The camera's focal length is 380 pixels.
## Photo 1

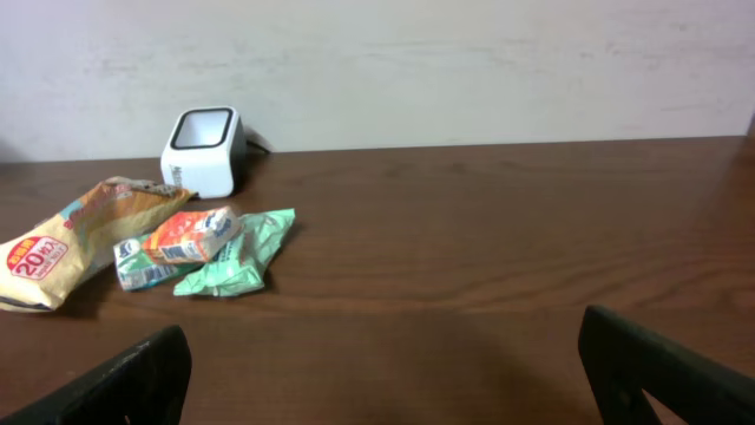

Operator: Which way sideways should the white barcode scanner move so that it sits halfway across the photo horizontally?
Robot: right
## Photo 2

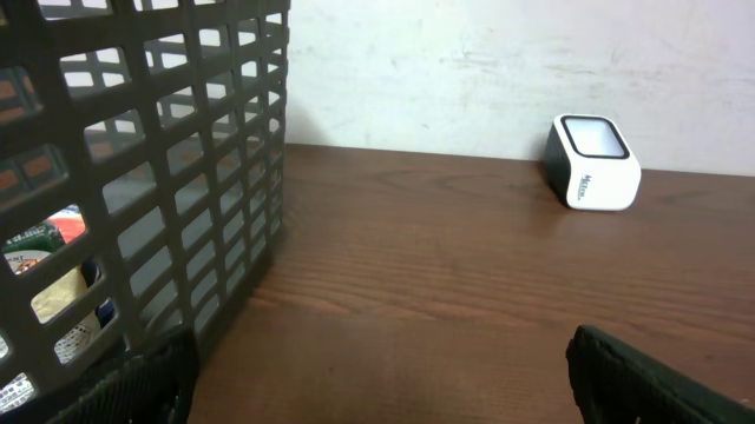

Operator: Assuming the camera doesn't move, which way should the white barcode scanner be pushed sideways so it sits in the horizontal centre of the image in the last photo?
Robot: left
